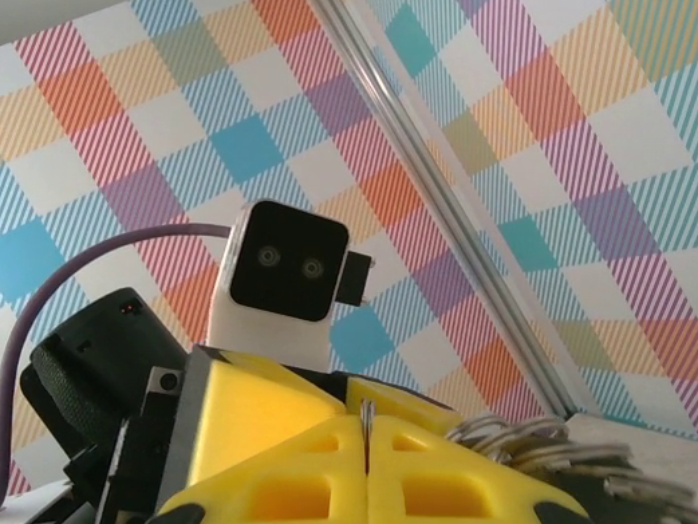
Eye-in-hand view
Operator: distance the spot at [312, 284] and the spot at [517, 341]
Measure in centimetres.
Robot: Around 77.3 cm.
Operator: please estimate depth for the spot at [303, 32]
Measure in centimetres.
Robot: Around 87.4 cm.
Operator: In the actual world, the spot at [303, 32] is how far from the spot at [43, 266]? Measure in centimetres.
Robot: Around 54.2 cm.
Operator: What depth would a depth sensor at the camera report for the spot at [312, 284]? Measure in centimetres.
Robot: Around 20.6 cm.
